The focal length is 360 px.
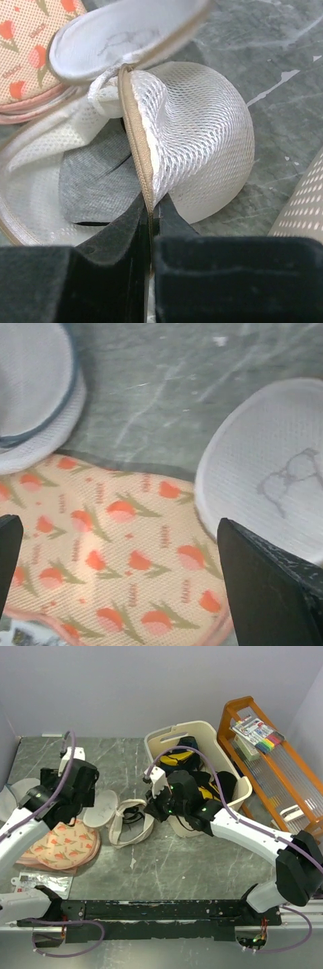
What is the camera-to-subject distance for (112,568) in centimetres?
35.5

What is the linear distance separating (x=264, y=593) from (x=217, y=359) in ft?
1.089

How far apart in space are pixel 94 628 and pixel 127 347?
0.308m

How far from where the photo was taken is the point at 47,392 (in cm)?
38.6

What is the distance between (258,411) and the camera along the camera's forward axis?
0.324m

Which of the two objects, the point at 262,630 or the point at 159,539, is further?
the point at 159,539

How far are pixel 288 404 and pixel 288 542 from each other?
0.115 m

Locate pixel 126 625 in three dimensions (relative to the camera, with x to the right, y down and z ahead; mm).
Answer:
(-34, 137, 346)

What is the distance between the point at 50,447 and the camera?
0.388m

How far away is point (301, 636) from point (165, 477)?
28.4cm

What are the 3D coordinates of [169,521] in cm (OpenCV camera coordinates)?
(0.7, 3.5, 35.2)

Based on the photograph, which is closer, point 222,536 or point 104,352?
point 222,536

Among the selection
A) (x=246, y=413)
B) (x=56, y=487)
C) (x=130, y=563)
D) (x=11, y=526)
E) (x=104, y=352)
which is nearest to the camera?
(x=11, y=526)

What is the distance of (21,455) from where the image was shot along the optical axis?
0.383 metres

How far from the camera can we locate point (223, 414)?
38.1cm

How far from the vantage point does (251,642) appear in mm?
109

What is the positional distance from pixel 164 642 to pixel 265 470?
0.183 m

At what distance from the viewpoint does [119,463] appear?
15.77 inches

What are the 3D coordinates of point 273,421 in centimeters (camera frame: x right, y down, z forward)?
(9.6, -5.4, 31.5)

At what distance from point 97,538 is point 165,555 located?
7.1 centimetres

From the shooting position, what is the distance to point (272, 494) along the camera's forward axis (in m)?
0.303

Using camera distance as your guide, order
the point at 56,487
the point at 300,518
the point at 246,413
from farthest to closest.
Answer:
the point at 56,487 → the point at 246,413 → the point at 300,518

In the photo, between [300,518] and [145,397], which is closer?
[300,518]
